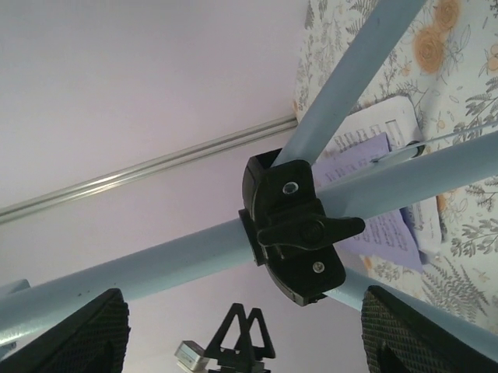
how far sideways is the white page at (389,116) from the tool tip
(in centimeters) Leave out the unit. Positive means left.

-18.7

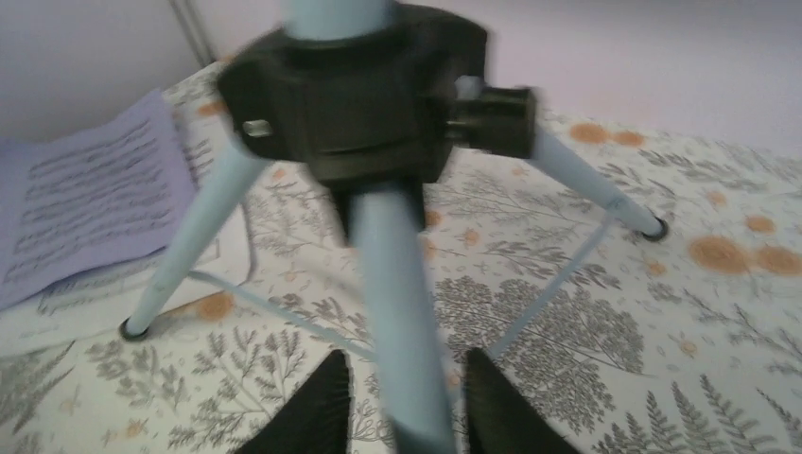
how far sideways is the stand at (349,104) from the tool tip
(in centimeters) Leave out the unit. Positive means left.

1.1

